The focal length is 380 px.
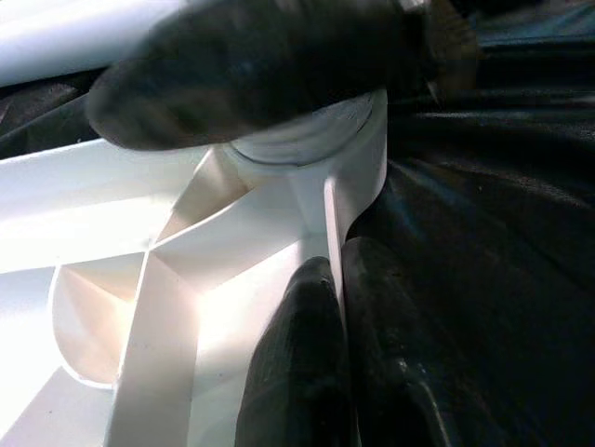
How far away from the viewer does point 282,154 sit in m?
0.105

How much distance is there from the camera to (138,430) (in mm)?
91

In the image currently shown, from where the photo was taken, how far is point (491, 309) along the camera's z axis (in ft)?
0.315

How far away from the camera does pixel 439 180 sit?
4.81 inches

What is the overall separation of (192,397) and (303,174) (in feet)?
0.244

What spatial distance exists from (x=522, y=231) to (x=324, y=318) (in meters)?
0.072

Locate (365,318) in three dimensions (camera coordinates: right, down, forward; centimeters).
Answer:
(1.1, 1.6, 6.4)

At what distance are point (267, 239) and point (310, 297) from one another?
0.200 ft

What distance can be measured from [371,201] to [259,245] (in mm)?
41

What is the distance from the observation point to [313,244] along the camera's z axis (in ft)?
0.427

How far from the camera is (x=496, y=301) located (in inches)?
3.80

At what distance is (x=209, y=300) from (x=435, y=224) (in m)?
0.080

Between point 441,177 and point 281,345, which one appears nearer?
point 281,345

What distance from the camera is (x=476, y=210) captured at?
11.3 centimetres

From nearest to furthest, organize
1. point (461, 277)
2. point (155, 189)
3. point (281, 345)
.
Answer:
1. point (281, 345)
2. point (461, 277)
3. point (155, 189)

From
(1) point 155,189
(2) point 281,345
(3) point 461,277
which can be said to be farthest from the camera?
(1) point 155,189

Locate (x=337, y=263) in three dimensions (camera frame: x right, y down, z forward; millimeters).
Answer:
(8, 9, 83)

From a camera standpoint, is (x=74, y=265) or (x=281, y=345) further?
(x=74, y=265)

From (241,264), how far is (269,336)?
0.228 feet

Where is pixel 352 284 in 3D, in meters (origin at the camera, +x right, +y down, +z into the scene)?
(0.010, 0.012, 0.073)

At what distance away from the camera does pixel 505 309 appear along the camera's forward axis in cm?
9.5

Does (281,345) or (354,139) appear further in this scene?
(354,139)

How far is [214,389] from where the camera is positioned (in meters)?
0.114
